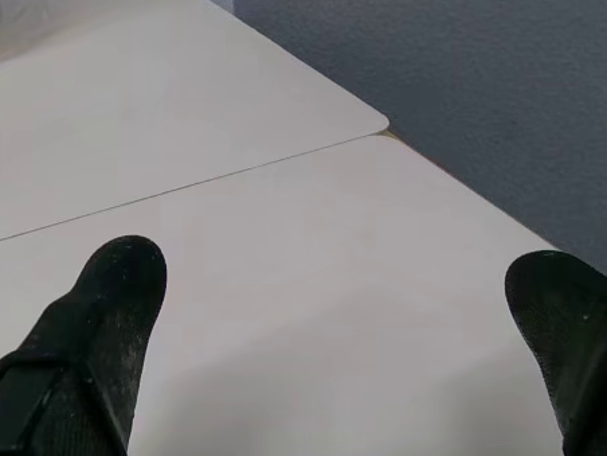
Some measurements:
As far as I can tell, the point at [110, 203] is 9.2 in from the camera.
Relative to the camera, the point at [540, 355] sits at a depth of 3.7 in.
The depth of the point at [7, 108] is 12.8 in.
A string stretched from the point at [604, 433] to the point at [540, 355] would measure 0.8 in.
The distance from the camera to the point at [106, 388] is 2.8 in.
Between the point at [598, 147] and the point at [604, 433], the one more in the foreground is the point at [604, 433].
